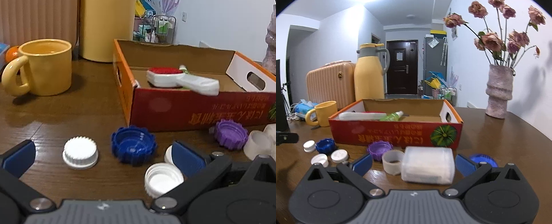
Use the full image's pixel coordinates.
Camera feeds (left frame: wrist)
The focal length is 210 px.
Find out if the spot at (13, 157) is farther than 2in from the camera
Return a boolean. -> true
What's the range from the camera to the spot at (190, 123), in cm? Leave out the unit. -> 31.1
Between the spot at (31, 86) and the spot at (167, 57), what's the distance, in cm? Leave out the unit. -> 31.1
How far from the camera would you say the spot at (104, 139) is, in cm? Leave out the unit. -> 28.1
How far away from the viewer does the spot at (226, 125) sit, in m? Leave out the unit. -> 0.311
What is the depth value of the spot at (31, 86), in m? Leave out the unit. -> 0.331
